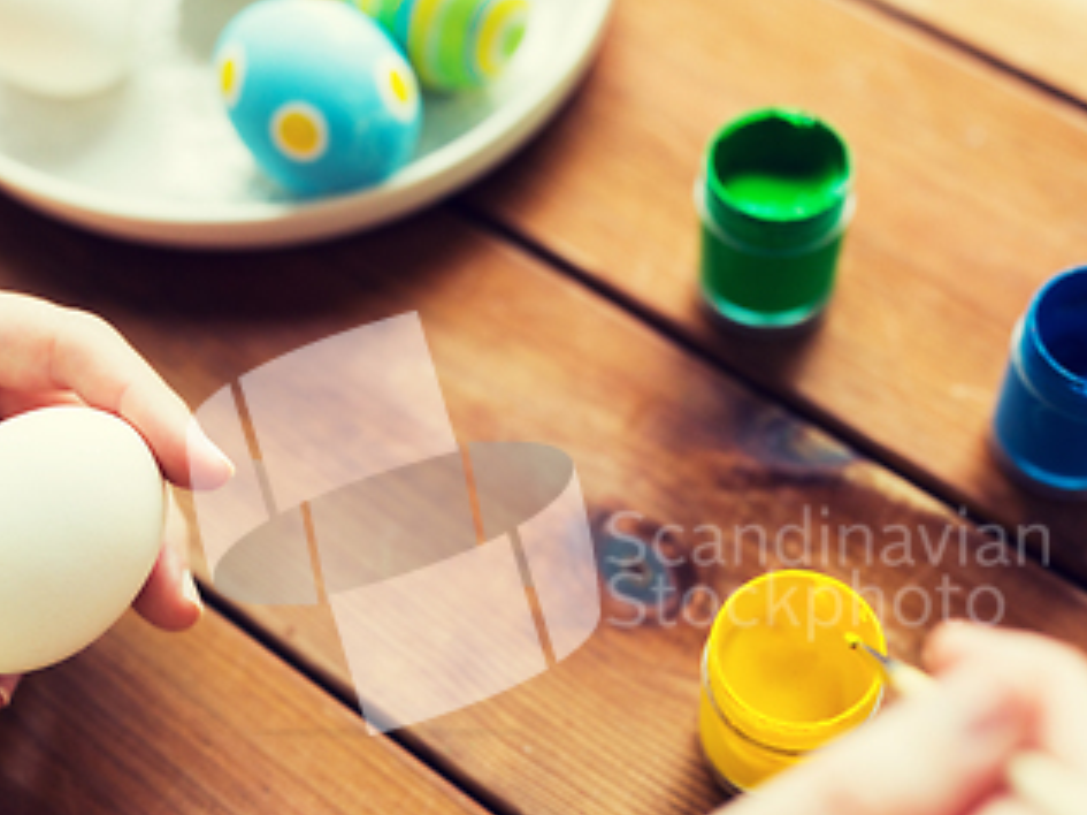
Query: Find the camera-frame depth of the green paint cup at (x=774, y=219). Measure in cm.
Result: 34.4cm
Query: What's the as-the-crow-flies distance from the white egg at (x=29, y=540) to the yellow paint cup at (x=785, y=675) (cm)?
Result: 13.7cm
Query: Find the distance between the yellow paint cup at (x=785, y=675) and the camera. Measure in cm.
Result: 31.8cm
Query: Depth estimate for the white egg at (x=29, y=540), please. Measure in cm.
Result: 28.6cm
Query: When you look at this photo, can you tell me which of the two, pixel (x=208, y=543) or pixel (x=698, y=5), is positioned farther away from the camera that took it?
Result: pixel (x=698, y=5)
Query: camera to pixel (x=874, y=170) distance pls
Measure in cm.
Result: 39.0cm
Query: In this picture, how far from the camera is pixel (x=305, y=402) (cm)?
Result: 36.6cm
